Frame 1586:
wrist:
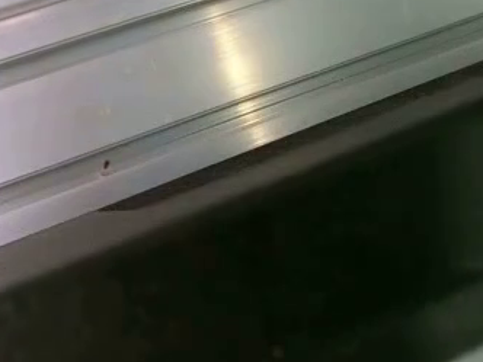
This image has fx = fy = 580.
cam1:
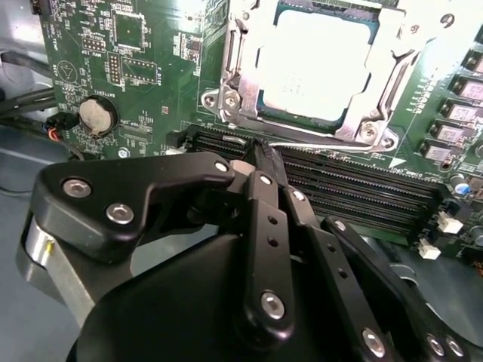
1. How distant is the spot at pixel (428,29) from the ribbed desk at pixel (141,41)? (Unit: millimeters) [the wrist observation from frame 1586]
~122 mm.
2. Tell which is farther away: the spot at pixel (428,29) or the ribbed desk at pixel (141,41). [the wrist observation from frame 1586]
The spot at pixel (428,29).
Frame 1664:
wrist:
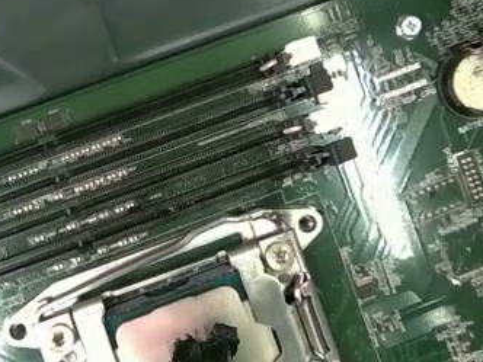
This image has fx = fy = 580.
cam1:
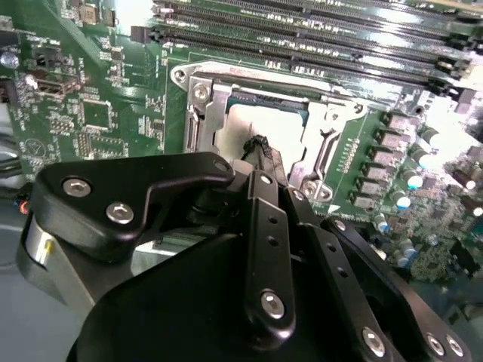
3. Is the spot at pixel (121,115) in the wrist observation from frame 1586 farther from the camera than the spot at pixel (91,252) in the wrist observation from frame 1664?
Yes.
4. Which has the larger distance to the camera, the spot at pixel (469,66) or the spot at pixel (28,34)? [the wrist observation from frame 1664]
The spot at pixel (469,66).
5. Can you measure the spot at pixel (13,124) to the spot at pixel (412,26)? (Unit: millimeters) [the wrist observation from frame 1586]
~166 mm.
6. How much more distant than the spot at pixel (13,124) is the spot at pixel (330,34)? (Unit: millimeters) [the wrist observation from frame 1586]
~36 mm.
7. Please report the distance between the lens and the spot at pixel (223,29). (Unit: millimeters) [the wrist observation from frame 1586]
~221 mm.
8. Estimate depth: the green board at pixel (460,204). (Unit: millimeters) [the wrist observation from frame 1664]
~195 mm.
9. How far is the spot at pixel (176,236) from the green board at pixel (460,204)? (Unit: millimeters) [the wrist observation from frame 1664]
~91 mm.
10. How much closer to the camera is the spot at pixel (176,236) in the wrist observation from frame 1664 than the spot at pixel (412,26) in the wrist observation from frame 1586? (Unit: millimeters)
70 mm.
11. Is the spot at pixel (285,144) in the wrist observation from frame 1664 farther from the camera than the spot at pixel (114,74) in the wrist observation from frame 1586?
No.
